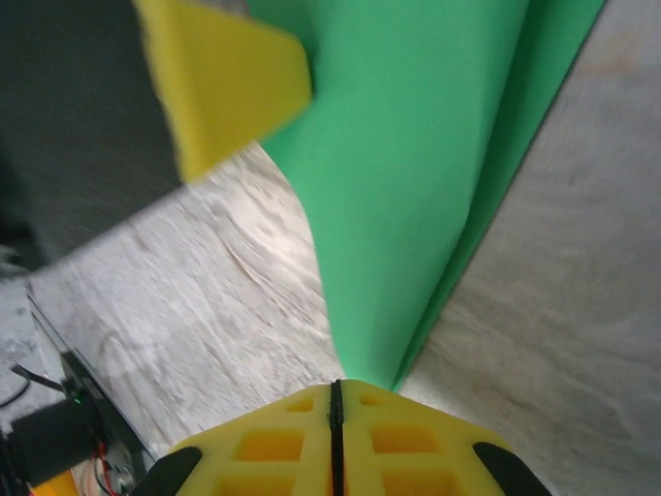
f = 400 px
Operator: How far into the scene is the spot at <322, 359>, counting from the camera? Reply in plain English.
Robot: About 12.6 centimetres from the camera.
Operator: Which lies at the greater depth: the spot at <642, 451> or the spot at <433, 339>? Reply in plain English.
Robot: My answer is the spot at <433, 339>.
Operator: Say how far the spot at <507, 307> is from the spot at <322, 359>. Reply in plain English.
Robot: 6.4 centimetres
